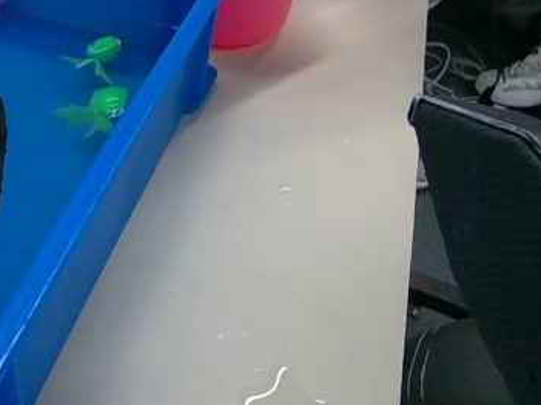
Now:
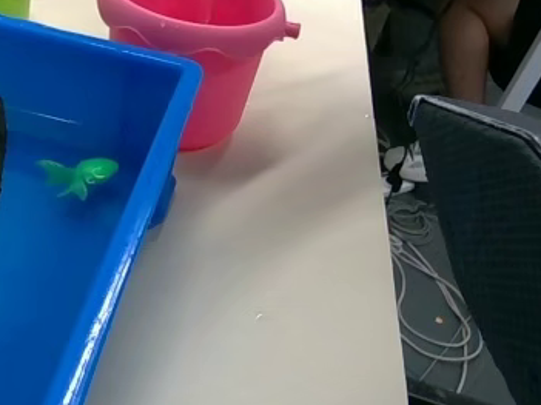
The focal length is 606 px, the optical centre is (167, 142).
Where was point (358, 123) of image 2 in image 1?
[408, 27]
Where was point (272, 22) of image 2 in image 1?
out of view
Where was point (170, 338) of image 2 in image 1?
[197, 201]
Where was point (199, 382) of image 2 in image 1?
[219, 237]
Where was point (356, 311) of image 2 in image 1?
[376, 190]
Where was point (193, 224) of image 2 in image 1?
[230, 111]
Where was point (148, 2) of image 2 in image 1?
out of view
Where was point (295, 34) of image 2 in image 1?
out of view
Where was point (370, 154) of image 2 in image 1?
[416, 54]
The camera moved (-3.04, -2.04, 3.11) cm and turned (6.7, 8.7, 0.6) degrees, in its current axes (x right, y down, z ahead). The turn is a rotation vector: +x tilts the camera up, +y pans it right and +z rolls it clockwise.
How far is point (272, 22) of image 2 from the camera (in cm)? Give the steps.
Match in image 1: out of view, so can't triangulate
Depth ≈ 33.6 cm
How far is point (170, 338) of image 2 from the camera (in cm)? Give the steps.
Match in image 1: (197, 201)
Lens distortion: small
Corrected for the turn = (197, 201) rotated by (-6.7, -8.7, -0.6) degrees = (105, 274)
Parallax in x = 105 − 170 = -65 px
Pixels from centre = 105 − 167 = -62 px
Depth = (focal length × move right − pixels from centre × move ahead) / parallax = (606 × (-3.04) − (-62) × 3.11) / (-65) = (-1842.24 − (-192.82)) / (-65) = -1649.42 / (-65) = 25.4 cm
